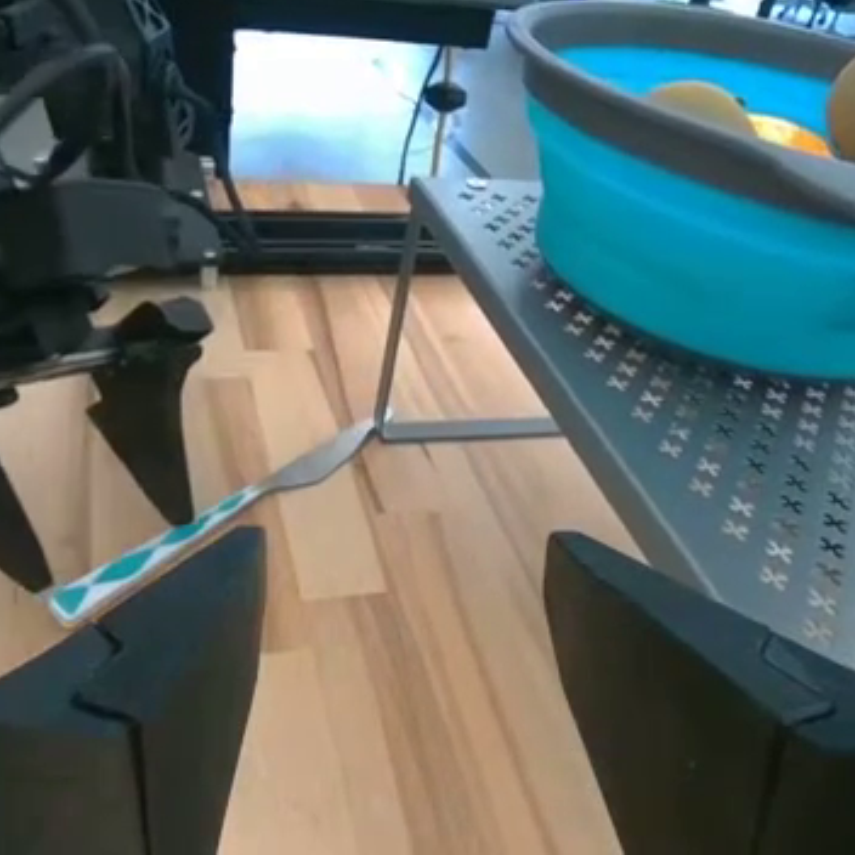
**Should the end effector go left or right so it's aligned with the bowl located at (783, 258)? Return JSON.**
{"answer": "right"}

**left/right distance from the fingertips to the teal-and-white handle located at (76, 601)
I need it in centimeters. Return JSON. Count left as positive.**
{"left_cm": 13.0}

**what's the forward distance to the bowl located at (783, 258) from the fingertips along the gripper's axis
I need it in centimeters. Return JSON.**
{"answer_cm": 12.5}

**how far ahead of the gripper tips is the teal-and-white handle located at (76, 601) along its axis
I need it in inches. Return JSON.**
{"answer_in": 7.8}

